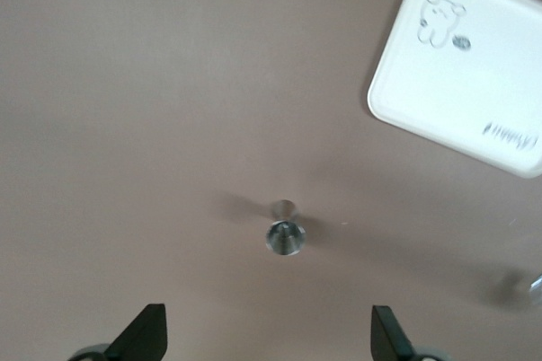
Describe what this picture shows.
A small shiny metal object stands on a plain brownish surface between two black gripper fingers, with a white item bearing a bear drawing at the upper right and part of another shiny object at the right edge.
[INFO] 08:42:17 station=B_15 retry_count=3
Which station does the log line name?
The log line names station B_15.
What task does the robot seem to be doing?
Reaching for a small metal object
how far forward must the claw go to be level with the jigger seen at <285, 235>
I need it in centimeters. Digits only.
27.7
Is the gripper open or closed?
Open
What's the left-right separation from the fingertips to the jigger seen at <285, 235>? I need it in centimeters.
0.3 to the right
